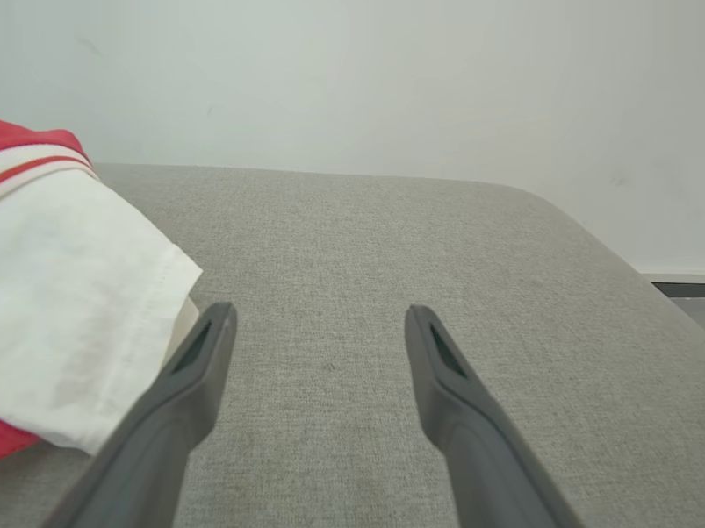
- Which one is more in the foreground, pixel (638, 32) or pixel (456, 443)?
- pixel (456, 443)
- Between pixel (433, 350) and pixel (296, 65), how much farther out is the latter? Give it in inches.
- 20.2 inches
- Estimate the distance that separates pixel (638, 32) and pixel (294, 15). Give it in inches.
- 19.9 inches
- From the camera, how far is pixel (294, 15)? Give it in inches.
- 22.3 inches
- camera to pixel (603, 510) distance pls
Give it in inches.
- 7.0 inches
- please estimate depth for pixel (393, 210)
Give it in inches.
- 14.5 inches
